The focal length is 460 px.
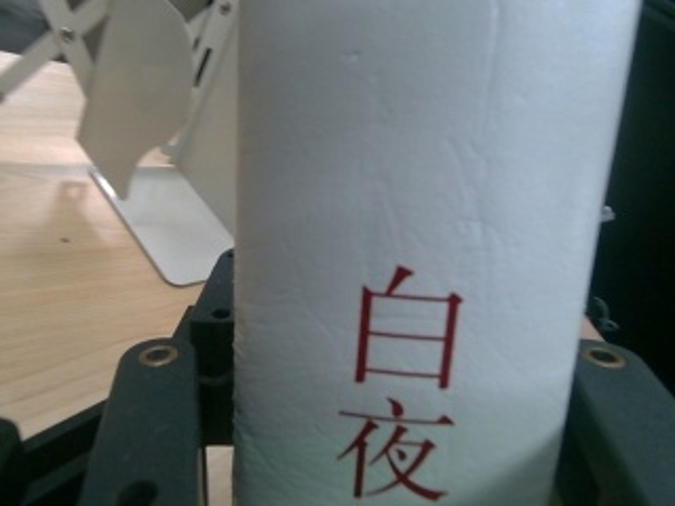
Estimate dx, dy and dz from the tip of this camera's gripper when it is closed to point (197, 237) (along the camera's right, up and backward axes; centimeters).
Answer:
(-11.4, 2.0, -24.8)

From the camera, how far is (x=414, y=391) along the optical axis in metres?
0.062

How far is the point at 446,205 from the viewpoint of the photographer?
2.21 inches

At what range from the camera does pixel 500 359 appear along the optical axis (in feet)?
0.204

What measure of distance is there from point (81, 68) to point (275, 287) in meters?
0.312

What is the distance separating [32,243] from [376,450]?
286 millimetres

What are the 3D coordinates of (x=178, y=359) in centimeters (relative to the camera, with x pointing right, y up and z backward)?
(-2.6, -1.8, -7.3)

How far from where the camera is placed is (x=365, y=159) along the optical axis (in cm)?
5.5

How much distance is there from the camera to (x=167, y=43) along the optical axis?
0.836 ft

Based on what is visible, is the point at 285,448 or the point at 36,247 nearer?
the point at 285,448

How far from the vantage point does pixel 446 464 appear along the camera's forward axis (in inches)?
2.58

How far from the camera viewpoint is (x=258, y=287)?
2.44 inches

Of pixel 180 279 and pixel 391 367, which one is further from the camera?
pixel 180 279

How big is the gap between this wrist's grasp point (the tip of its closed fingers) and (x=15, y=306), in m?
0.215

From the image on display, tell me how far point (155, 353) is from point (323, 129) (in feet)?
0.157

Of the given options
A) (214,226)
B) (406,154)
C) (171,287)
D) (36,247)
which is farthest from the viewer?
(214,226)

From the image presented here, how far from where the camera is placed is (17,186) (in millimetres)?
294

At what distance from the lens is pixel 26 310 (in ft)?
0.777

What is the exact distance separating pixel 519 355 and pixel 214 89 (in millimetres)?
362

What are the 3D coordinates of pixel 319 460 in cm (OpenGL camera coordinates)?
(-0.3, -3.0, -6.5)

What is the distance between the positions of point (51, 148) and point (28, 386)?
21.0cm

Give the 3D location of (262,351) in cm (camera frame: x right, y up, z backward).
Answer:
(-1.1, -1.4, -6.4)

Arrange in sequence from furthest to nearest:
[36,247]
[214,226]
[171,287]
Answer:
[214,226] > [171,287] > [36,247]

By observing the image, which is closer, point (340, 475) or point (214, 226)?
point (340, 475)

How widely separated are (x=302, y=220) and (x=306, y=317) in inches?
0.51

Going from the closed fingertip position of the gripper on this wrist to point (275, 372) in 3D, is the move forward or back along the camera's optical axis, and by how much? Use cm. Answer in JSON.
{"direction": "back", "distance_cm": 5.0}

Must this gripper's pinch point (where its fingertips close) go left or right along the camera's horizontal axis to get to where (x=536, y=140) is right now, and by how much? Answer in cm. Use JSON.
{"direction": "right", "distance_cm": 2.2}
